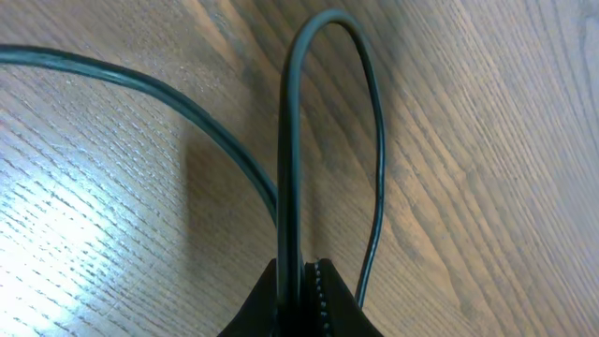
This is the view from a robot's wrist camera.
What's the range from the camera to point x=314, y=291? Give it in centimetres. 8 centimetres
is point x=172, y=133 further away than 30 centimetres from cam no
Straight-line distance, point x=347, y=127 to point x=25, y=163? Give it in centimetres. 14 centimetres
Can you tell how far point x=25, y=163 is from the camera? Give it in centimetres. 12 centimetres
I want to know how far point x=286, y=74 is from point x=314, y=291. Give it in centimetres. 11 centimetres
